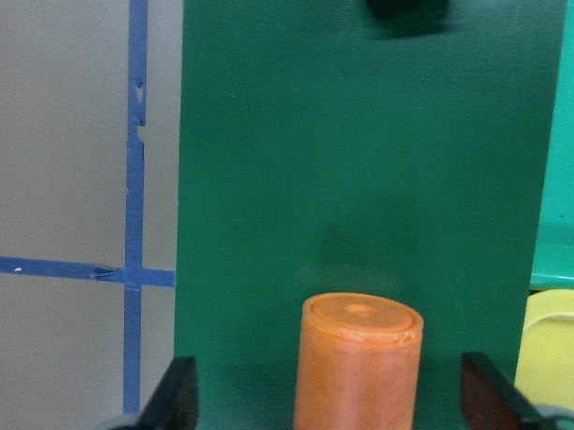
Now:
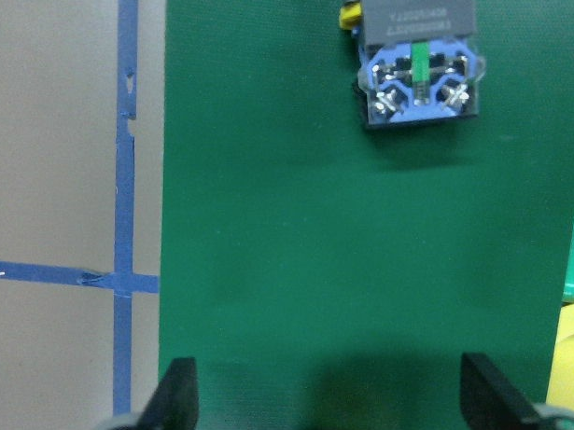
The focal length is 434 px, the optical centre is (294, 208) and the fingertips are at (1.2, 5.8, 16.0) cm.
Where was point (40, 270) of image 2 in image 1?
[55, 266]
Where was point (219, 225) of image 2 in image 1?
[234, 212]
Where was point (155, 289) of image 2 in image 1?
[164, 283]
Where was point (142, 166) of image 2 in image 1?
[152, 169]
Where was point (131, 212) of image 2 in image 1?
[140, 211]
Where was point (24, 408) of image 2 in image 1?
[38, 398]
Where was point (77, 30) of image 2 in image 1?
[89, 43]
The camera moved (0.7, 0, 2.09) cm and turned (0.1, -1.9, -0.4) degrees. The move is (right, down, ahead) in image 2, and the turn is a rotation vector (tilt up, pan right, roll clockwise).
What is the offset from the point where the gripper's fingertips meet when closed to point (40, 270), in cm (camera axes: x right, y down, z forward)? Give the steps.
Match in image 1: (55, 266)
Lens distortion: small
Without the rotation = (55, 266) rotated by (-0.1, 1.9, 0.4) degrees = (73, 264)
Disparity in x = 73 − 40 = 33 px
Pixels from centre = 73 − 294 = -221 px
Depth = (focal length × move right − pixels from centre × move ahead) / disparity = (434 × 0.7 − (-221) × 2.09) / 33 = (303.8 − (-461.89)) / 33 = 765.69 / 33 = 23.2 cm
Right of the camera = (x − centre x) × depth / focal length = (40 − 294) × 23.2 / 434 = -13.6 cm
Down from the camera = (y − centre y) × depth / focal length = (270 − 208) × 23.2 / 434 = 3.3 cm
Offset = (right, down, depth) − fingertips = (-13.6, 3.3, 23.2) − (1.2, 5.8, 16.0) = (-14.8, -2.5, 7.2) cm
Between the fingers? no
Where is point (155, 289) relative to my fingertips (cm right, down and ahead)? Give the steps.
Match in image 1: (164, 283)
Lens distortion: small
Without the rotation = (164, 283) rotated by (-0.1, 1.9, 0.4) degrees = (179, 282)
Disparity in x = 179 − 155 = 24 px
Pixels from centre = 179 − 294 = -115 px
Depth = (focal length × move right − pixels from centre × move ahead) / disparity = (434 × 0.7 − (-115) × 2.09) / 24 = (303.8 − (-240.35)) / 24 = 544.15 / 24 = 22.7 cm
Right of the camera = (x − centre x) × depth / focal length = (155 − 294) × 22.7 / 434 = -7.3 cm
Down from the camera = (y − centre y) × depth / focal length = (289 − 208) × 22.7 / 434 = 4.2 cm
Offset = (right, down, depth) − fingertips = (-7.3, 4.2, 22.7) − (1.2, 5.8, 16.0) = (-8.5, -1.6, 6.7) cm
Between the fingers? no
